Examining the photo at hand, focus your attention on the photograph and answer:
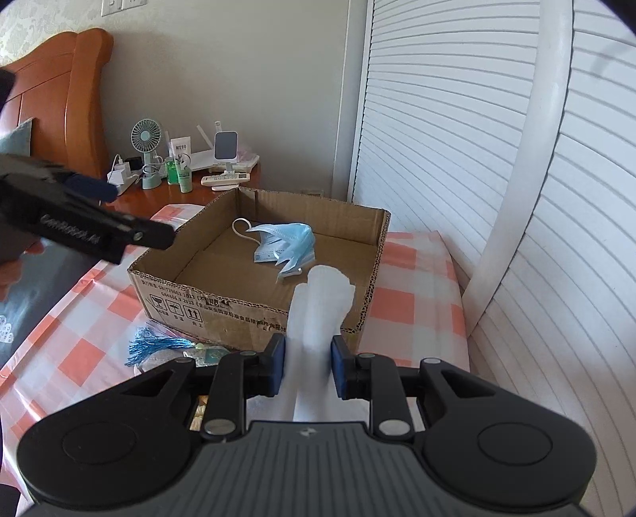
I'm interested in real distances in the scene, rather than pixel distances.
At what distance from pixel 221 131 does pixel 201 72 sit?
0.772 feet

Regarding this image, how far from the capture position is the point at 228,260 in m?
0.40

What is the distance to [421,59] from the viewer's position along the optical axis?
0.48 metres

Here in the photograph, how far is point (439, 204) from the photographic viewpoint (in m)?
0.51

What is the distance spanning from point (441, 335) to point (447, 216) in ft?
0.85

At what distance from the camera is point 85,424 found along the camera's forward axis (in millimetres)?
44

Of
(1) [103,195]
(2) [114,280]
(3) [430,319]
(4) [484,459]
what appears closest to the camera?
(4) [484,459]

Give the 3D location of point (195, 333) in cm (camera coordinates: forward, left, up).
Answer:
(30.8, 12.5, -6.8)

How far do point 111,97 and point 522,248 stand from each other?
3.911ft

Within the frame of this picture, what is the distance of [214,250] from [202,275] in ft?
0.20

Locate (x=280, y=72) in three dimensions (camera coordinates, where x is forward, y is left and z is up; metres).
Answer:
(0.812, 0.090, 0.657)

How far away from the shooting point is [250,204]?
47.9 cm

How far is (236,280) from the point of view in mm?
372

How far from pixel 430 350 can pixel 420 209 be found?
37.0cm

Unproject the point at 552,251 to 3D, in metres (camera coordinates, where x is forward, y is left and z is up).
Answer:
(0.230, -0.255, 0.022)

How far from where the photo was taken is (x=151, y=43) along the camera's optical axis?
2.134ft

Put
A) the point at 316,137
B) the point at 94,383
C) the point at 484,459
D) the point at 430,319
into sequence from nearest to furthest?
the point at 484,459 → the point at 94,383 → the point at 430,319 → the point at 316,137

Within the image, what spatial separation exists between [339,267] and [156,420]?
36.3cm

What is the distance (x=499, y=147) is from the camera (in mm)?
329

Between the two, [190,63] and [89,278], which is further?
[190,63]

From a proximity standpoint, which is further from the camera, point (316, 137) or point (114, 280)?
point (316, 137)

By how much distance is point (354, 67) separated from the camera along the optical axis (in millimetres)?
806

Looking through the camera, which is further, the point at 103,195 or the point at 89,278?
the point at 89,278
